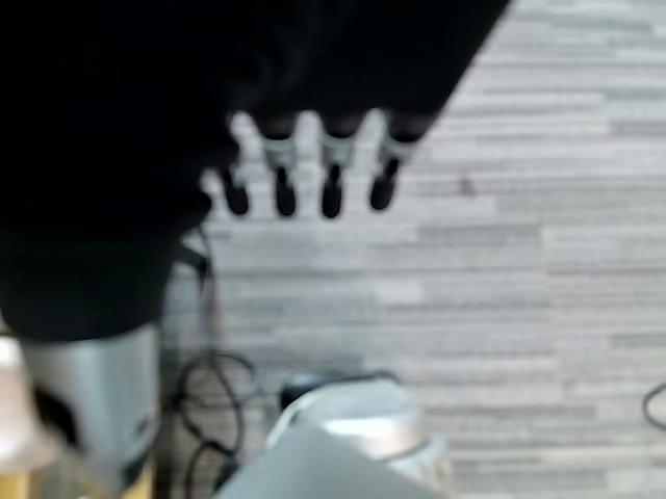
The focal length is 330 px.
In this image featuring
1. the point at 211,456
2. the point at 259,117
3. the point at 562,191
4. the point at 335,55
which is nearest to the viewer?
the point at 335,55

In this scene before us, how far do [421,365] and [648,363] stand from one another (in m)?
0.368

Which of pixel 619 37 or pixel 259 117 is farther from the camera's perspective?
pixel 619 37

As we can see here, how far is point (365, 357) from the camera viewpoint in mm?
539

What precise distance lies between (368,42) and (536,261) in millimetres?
612

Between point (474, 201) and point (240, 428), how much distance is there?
55.2 centimetres

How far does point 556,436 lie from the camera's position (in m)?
0.512

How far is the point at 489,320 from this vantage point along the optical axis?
54.4cm

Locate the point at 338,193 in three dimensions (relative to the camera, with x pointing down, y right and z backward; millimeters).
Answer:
(-35, 10, -162)

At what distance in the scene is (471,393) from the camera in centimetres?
52.4

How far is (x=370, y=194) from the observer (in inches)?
6.17

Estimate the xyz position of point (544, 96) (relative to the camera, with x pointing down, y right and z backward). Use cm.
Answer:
(-31.5, 42.3, -61.6)

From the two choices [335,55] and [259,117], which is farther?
[259,117]

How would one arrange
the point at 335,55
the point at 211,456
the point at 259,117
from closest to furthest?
1. the point at 335,55
2. the point at 259,117
3. the point at 211,456

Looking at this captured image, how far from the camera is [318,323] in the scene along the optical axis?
1.811 feet

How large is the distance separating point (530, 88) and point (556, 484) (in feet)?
2.232

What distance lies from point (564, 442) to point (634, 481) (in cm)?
12.3

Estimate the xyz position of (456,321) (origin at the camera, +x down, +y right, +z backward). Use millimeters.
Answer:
(95, 229, -545)

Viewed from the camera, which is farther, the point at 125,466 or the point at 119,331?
the point at 125,466

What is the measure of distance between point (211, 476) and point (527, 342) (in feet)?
1.793

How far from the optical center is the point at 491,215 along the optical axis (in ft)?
1.895

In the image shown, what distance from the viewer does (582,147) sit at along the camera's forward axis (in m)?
0.595

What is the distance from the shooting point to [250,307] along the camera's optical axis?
0.562 metres
